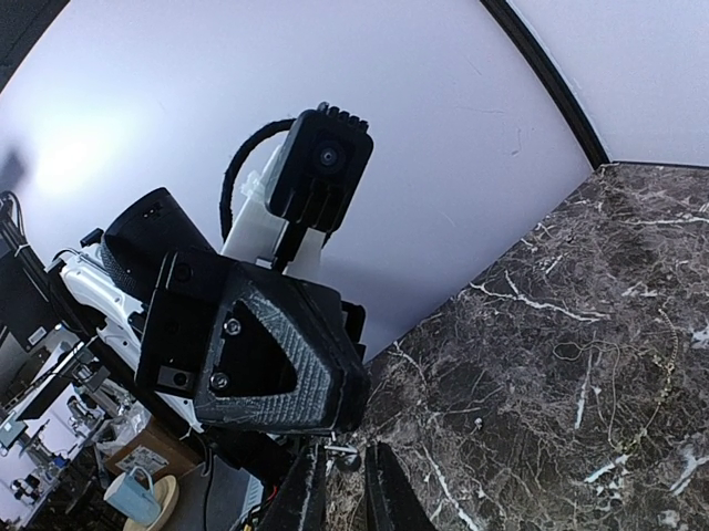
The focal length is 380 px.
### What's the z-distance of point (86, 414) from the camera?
267.2 cm

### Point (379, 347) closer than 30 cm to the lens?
no

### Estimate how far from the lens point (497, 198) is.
63.5 cm

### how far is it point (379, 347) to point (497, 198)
34.6 cm

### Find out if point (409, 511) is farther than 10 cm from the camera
no

